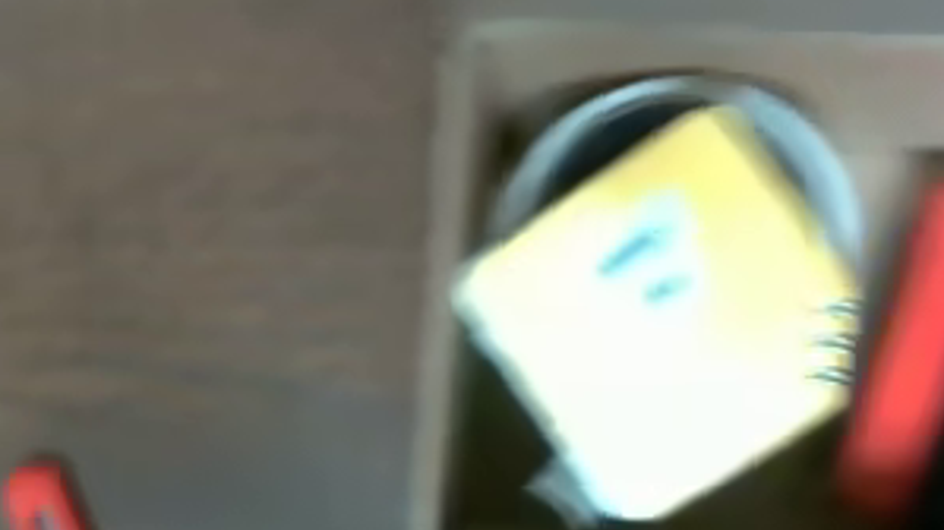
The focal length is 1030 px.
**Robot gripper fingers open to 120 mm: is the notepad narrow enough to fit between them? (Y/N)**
Y

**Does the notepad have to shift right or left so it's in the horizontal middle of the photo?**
left

